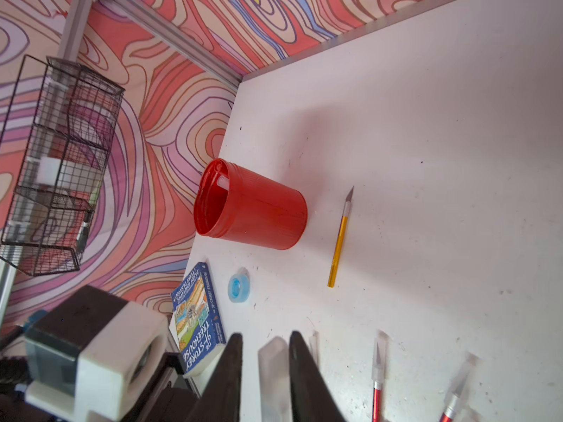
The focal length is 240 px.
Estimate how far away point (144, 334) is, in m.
0.105
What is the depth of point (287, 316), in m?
0.379
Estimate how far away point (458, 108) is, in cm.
26.4
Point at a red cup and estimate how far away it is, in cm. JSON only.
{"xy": [255, 213], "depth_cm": 32.3}
